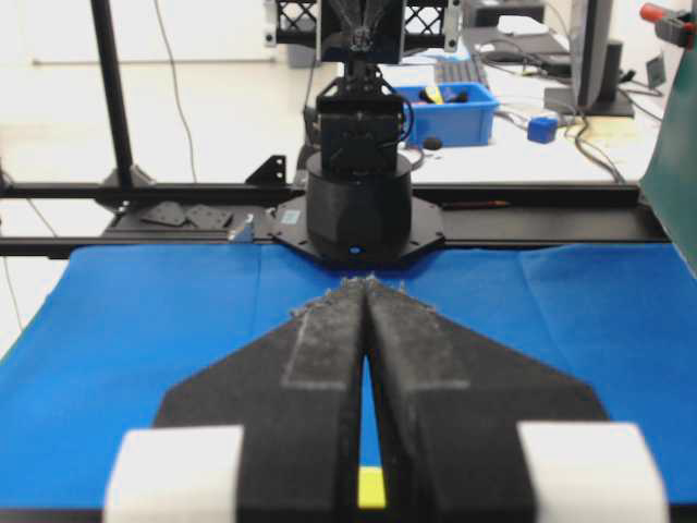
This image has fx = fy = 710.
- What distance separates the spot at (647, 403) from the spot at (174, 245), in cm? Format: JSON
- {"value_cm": 48.8}
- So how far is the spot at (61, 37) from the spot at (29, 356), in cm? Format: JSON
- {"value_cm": 376.0}
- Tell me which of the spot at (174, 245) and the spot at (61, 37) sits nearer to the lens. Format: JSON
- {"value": "spot at (174, 245)"}
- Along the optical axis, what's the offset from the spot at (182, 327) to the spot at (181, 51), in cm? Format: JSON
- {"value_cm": 322.5}
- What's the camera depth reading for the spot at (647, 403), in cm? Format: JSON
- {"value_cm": 55.1}
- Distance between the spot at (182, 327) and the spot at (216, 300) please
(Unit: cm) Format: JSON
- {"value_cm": 5.1}
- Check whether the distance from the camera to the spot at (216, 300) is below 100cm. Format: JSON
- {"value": true}
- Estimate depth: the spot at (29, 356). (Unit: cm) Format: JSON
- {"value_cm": 59.6}
